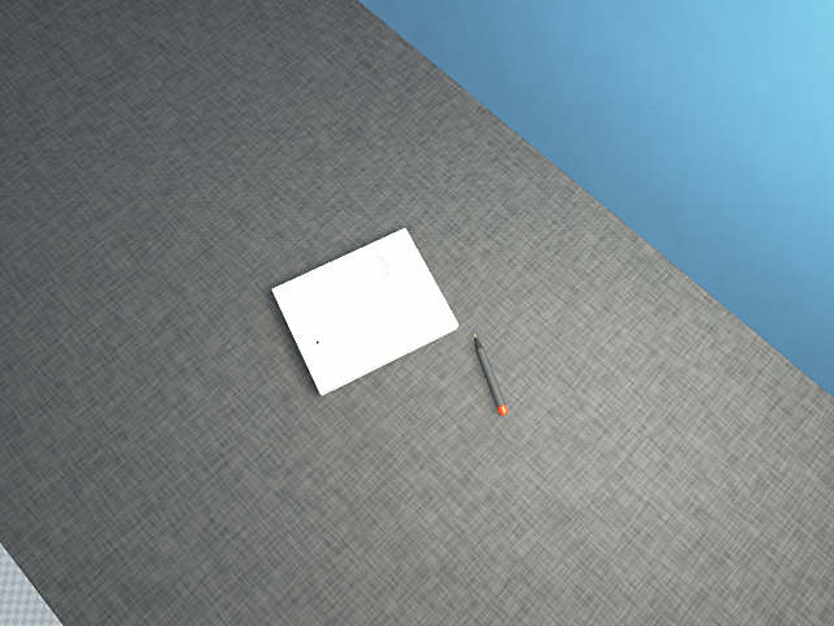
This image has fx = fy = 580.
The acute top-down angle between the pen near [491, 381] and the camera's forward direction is 23 deg.
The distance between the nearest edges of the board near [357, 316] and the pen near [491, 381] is 19 mm.
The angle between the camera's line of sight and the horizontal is 73 deg.
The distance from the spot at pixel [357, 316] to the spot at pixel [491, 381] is 164 mm.
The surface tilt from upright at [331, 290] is 90 deg.
